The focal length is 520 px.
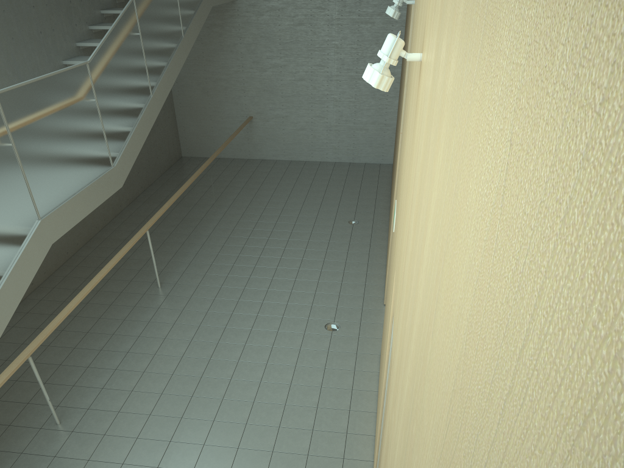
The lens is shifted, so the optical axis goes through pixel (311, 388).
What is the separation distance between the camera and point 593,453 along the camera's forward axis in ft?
0.67

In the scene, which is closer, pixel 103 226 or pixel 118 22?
pixel 118 22

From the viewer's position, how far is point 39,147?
4.57 meters

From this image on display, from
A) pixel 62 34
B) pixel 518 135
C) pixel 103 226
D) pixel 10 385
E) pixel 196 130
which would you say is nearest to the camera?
pixel 518 135

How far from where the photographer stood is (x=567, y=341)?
0.24 meters

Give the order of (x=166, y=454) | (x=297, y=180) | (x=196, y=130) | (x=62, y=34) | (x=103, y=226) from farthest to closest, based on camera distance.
(x=196, y=130) → (x=297, y=180) → (x=103, y=226) → (x=62, y=34) → (x=166, y=454)

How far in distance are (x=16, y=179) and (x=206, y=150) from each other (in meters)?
7.97

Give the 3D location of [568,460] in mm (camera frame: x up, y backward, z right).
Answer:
(-32, -229, 114)

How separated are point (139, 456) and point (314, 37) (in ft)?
29.8

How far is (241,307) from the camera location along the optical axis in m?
6.63

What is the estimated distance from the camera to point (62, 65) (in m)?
7.20

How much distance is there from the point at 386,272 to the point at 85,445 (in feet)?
14.8

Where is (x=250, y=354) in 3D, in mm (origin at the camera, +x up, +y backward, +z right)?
(384, -5841, -698)

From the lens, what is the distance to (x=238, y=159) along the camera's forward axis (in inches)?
450

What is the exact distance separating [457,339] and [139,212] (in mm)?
9594

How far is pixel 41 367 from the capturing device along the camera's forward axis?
18.6 ft

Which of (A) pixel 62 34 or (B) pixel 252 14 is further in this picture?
(B) pixel 252 14

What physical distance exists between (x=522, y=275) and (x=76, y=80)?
603 centimetres

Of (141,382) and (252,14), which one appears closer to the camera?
(141,382)

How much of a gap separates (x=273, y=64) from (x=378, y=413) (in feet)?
29.6

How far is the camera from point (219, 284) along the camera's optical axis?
7.08 m

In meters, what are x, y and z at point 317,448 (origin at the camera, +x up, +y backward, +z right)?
(-0.55, -4.72, 0.05)

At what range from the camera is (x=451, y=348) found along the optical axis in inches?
23.7
